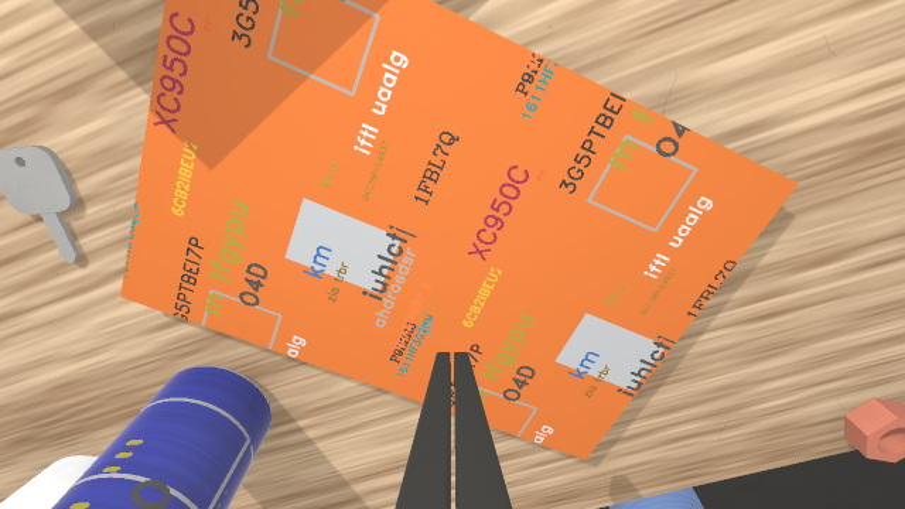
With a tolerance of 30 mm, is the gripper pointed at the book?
yep
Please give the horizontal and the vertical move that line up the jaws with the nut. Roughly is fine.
right 197 mm / down 90 mm
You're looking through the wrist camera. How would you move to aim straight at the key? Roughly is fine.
left 164 mm / up 19 mm
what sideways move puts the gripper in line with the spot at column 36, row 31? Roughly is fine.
left 147 mm
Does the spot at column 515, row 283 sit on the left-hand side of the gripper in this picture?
nope
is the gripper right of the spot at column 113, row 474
yep
